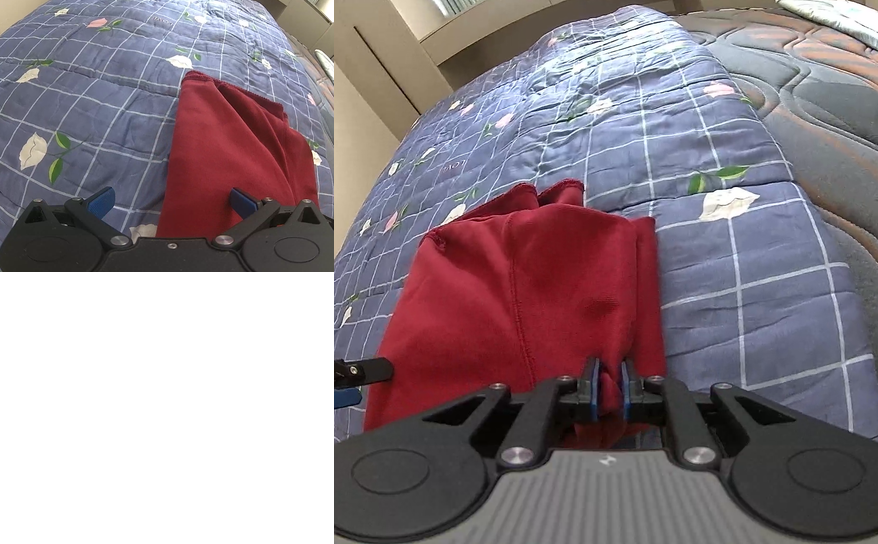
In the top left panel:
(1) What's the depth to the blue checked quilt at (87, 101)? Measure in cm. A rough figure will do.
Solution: 25
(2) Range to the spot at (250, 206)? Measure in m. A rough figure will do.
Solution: 0.10
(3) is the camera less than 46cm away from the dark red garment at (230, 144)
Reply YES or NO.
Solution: YES
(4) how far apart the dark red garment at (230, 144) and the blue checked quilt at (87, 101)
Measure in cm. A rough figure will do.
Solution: 21
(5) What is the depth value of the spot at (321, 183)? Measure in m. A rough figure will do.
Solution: 0.26
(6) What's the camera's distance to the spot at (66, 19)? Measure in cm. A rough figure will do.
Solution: 34
